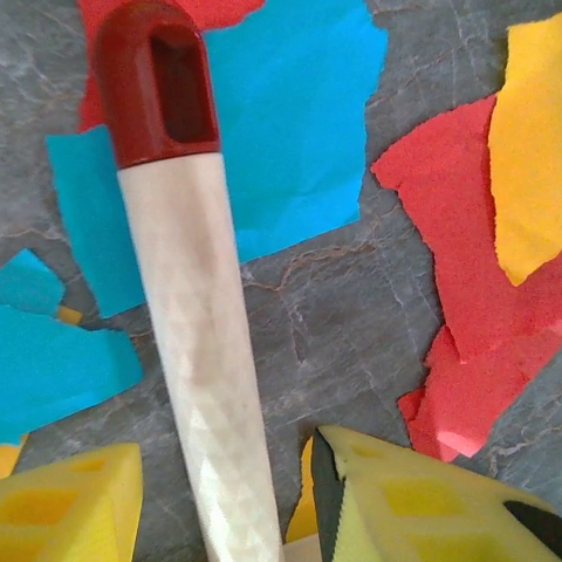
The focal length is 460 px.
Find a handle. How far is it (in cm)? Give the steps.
Position in the image: (192, 305)
Endpoints: (146, 295), (239, 273)
Apparent size = sqrt((239 - 146)^2 + (295 - 273)^2) = 96 px
Physical size ≈ 2.1 cm
Distance = focal length * physical size / apparent size = 460 * 2.1 / 96 = 10.1 cm
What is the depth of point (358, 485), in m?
0.066
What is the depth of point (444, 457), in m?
0.146
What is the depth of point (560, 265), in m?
0.145
